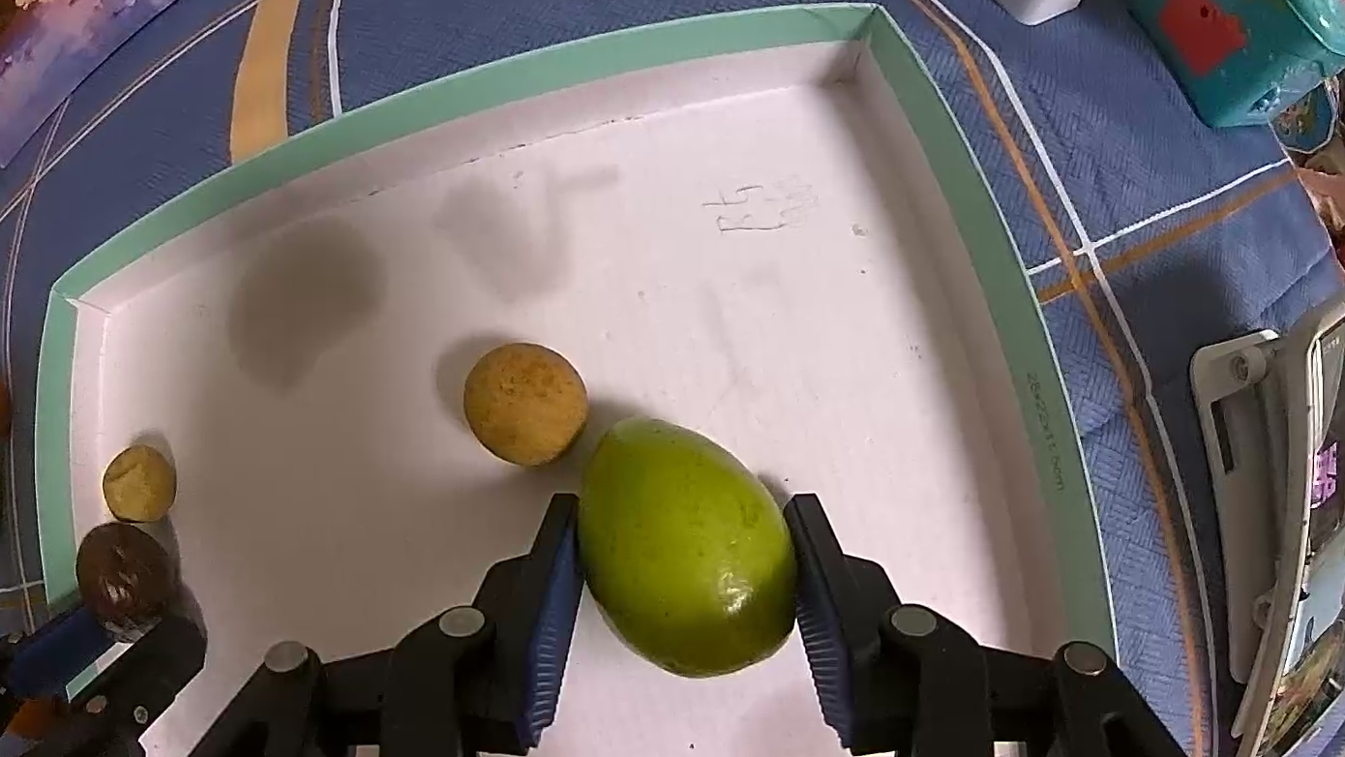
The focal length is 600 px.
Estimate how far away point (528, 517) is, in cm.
12.8
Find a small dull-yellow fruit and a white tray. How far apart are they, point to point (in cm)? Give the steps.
Small dull-yellow fruit: pixel (526, 403), depth ≈ 11.4 cm
White tray: pixel (741, 210), depth ≈ 14.5 cm
Offset across the image ≈ 6.5 cm
Depth offset = 14.5 - 11.4 = 3.1 cm
Distance = sqrt(offset across the image^2 + depth offset^2) = sqrt(6.5^2 + 3.1^2) = 7.2 cm
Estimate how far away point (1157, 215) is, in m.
0.142
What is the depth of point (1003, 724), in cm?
6.0
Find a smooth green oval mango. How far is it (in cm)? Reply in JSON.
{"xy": [682, 538], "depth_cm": 9.2}
